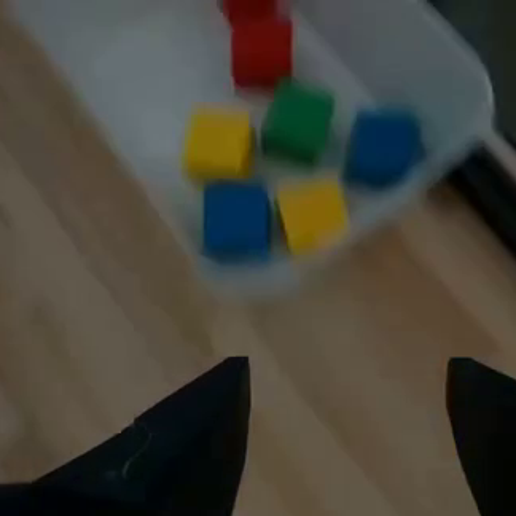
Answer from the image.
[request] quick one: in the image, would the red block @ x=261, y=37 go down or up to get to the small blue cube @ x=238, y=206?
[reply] Down
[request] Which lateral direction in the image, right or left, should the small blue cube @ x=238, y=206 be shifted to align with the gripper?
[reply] Right
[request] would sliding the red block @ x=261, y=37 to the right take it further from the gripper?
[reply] No
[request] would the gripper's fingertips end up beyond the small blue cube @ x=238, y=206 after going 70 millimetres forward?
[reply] No
